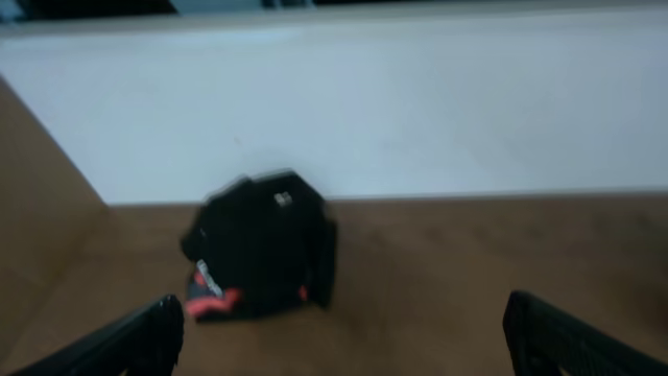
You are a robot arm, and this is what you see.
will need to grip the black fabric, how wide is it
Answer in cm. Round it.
26 centimeters
